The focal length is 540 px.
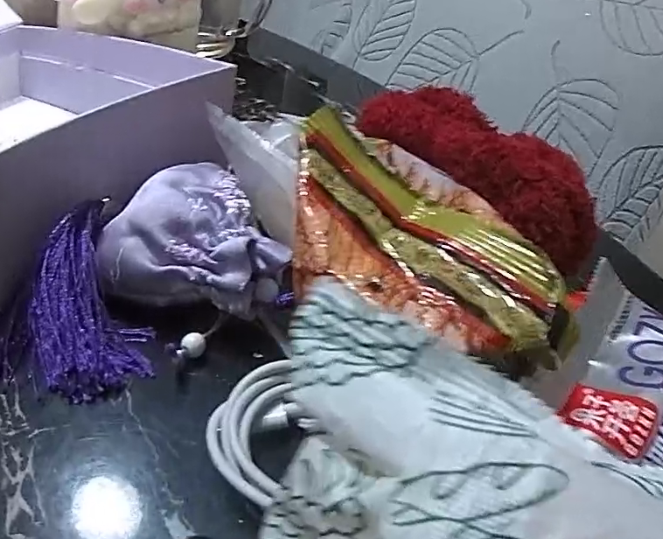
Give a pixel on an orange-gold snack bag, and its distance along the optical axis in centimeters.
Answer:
[415, 255], 11.3 centimeters

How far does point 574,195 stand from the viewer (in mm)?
171

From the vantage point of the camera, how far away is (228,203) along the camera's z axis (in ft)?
0.575

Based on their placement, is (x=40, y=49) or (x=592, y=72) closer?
(x=40, y=49)

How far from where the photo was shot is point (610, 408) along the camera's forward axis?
9.7cm

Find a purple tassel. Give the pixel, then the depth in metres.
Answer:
(66, 326), 0.152 metres

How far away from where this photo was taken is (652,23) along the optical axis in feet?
1.181

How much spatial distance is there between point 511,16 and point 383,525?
49.2 cm

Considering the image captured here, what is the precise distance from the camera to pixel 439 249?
0.112m

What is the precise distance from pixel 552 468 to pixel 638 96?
1.317 ft

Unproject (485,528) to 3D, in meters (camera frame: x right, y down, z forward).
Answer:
(0.022, 0.037, 0.069)

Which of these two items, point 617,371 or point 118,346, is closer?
point 617,371

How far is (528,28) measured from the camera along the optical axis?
0.436 meters

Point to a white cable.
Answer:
[239,437]

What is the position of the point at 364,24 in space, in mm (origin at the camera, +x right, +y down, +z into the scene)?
(28, -269, 540)

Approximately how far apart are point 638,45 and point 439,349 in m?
0.412

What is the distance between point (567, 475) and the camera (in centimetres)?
7.2

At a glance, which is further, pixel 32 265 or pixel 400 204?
pixel 32 265

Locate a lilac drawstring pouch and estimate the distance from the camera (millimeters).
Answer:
(197, 239), 166 millimeters

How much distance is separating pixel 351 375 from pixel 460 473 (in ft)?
0.088

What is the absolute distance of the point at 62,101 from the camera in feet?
1.009
